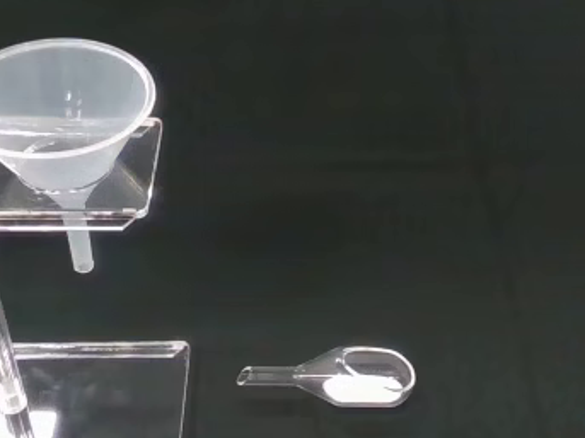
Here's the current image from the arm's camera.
Could you figure out which of the spot at x=526, y=380 and the spot at x=447, y=36 is farther away?

Between the spot at x=526, y=380 and the spot at x=447, y=36, the one lying at greater depth is the spot at x=447, y=36.

please estimate depth for the spot at x=408, y=161

Along the camera's viewing axis, the spot at x=408, y=161 is 79.9 centimetres out.

checking depth order, the spot at x=220, y=7 or the spot at x=292, y=123 nearer the camera?

Looking at the spot at x=220, y=7 and the spot at x=292, y=123, the camera sits closer to the spot at x=292, y=123.

So how far away from us is the spot at x=326, y=97 in this picture?

From the viewpoint of this photo, the spot at x=326, y=97 is 86.3 centimetres away.

